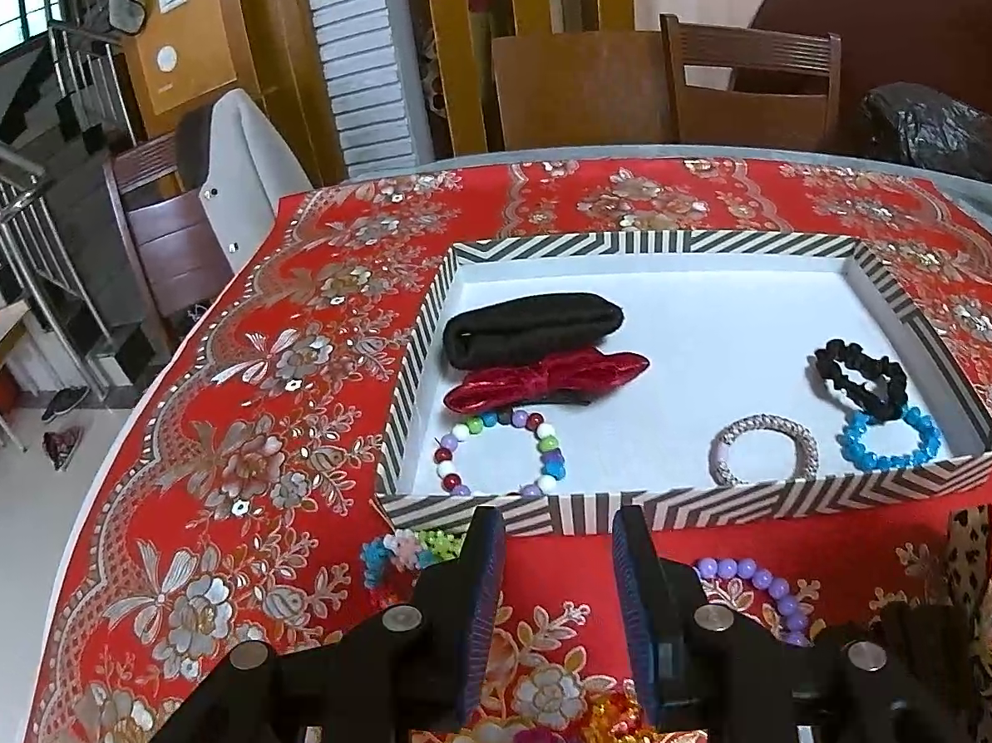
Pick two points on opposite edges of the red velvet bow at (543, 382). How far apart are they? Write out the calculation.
Actual size ≈ 11.4 cm
Edge pixels: (444, 401), (649, 363)
Size in pixels = √((649 − 444)² + (401 − 363)²) = 208 px
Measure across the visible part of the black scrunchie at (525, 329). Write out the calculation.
Actual size ≈ 10.8 cm
Edge pixels: (444, 351), (619, 307)
Size in pixels = √((619 − 444)² + (351 − 307)²) = 180 px
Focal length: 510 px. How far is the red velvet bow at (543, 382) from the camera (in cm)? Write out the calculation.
Depth = focal length × actual size / size in pixels = 510 × 11.4 / 208 = 28.0 cm
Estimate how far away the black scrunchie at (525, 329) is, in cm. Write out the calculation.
Depth = focal length × actual size / size in pixels = 510 × 10.8 / 180 = 30.6 cm
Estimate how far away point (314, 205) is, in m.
0.556
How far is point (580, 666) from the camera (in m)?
0.191
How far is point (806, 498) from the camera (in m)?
0.214
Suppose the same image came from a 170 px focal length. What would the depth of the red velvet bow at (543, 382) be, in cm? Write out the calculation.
Depth = focal length × actual size / size in pixels = 170 × 11.4 / 208 = 9.3 cm
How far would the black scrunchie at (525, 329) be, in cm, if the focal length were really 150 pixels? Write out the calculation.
Depth = focal length × actual size / size in pixels = 150 × 10.8 / 180 = 9.0 cm
